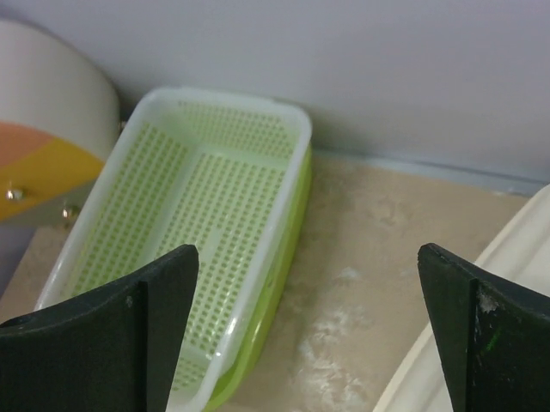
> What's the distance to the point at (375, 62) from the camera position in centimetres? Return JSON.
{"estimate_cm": 33.1}
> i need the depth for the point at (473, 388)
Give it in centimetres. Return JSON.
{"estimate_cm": 9.4}
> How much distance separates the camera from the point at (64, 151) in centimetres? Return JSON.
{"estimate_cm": 47.3}
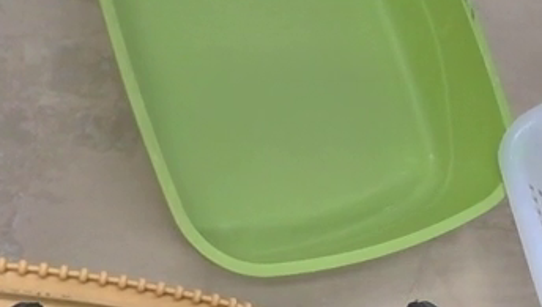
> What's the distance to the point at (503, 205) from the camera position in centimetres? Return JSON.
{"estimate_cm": 59.2}
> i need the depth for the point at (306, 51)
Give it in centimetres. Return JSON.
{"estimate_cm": 57.9}
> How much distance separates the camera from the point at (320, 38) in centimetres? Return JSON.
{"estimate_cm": 58.7}
